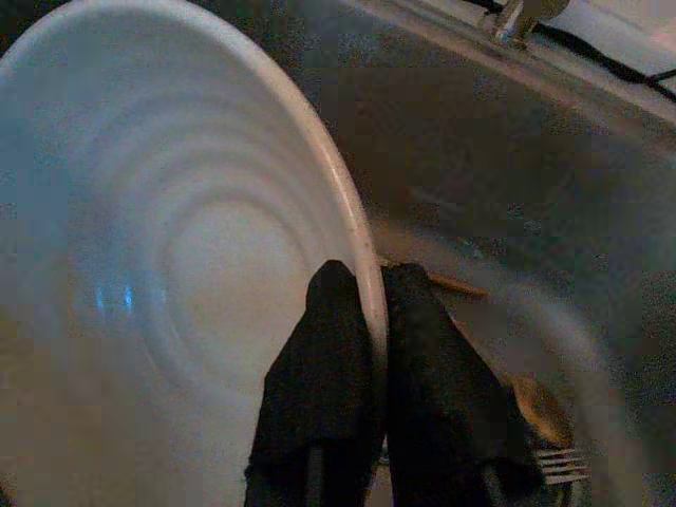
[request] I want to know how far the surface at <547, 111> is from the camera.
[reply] 302 millimetres
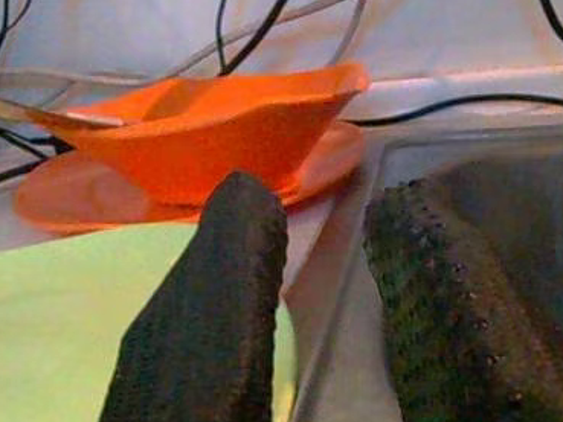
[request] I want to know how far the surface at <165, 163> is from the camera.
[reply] 310 millimetres
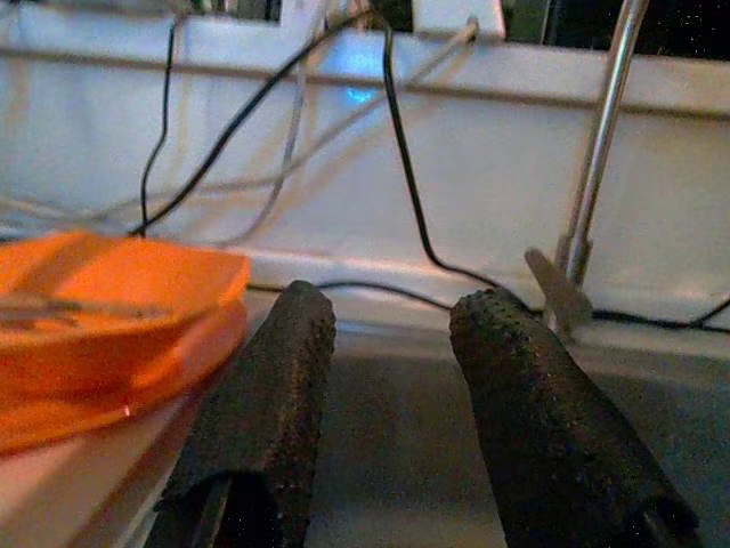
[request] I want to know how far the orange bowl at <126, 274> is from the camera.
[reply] 351 millimetres
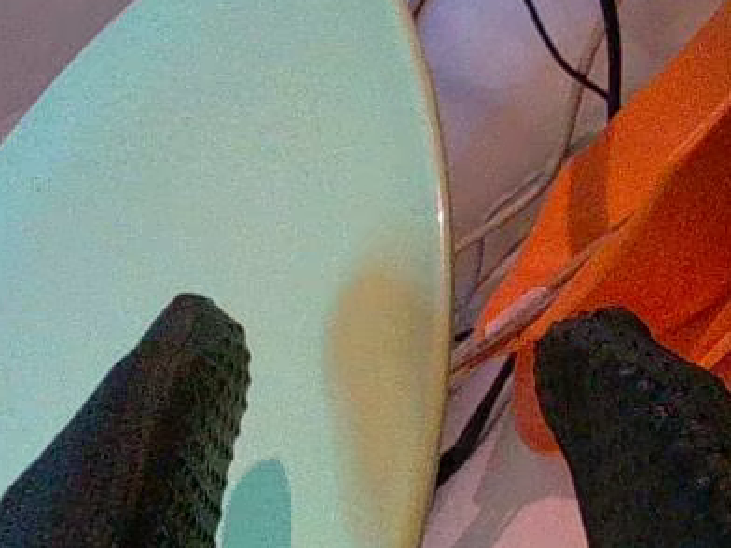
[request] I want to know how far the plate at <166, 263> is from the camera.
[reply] 176 millimetres
